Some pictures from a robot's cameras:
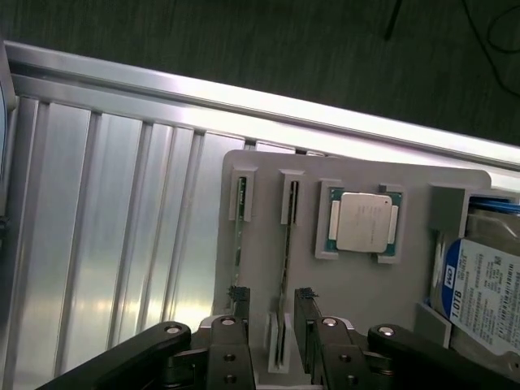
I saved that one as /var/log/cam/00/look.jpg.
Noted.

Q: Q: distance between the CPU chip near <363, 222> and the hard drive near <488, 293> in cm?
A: About 8cm.
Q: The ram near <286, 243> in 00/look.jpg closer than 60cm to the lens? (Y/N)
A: Y.
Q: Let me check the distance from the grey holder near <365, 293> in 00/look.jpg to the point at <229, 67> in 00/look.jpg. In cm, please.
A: About 97cm, straight-line.
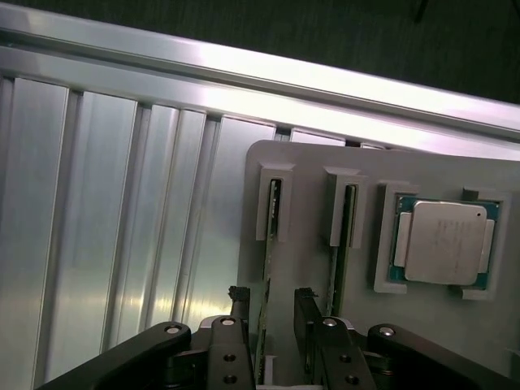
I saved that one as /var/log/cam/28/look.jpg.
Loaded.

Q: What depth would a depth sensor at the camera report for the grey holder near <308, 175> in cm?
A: It's roughly 17cm from the lens.
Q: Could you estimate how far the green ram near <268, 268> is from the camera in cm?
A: It's 16cm away.
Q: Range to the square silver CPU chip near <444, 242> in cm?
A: About 16cm.
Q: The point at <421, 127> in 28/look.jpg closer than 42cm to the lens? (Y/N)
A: Y.
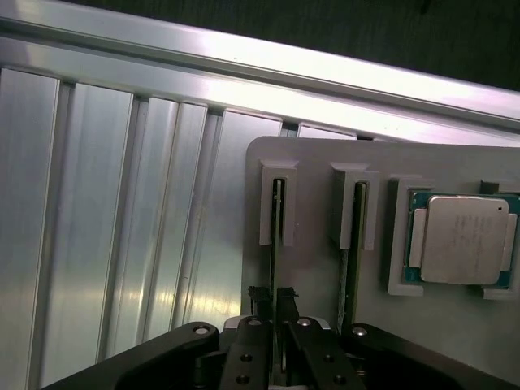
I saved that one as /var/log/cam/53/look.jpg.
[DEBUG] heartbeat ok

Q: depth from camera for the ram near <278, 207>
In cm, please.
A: 14cm.
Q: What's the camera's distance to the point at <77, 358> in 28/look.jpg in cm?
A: The camera is 20cm from the point at <77, 358> in 28/look.jpg.
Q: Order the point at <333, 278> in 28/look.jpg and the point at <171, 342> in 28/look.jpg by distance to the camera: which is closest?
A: Looks like the point at <171, 342> in 28/look.jpg.
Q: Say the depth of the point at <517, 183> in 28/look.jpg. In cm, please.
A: Close to 17cm.
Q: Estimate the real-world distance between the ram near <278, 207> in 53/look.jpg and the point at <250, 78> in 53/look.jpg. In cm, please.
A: The distance is about 7cm.
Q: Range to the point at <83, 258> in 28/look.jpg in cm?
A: Close to 19cm.
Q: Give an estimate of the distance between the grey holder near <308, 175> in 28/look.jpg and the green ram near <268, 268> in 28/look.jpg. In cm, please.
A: Close to 5cm.
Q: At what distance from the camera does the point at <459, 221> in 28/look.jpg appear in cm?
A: Somewhere near 16cm.
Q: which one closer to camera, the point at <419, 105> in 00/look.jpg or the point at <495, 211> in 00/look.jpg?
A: The point at <495, 211> in 00/look.jpg is nearer the lens.
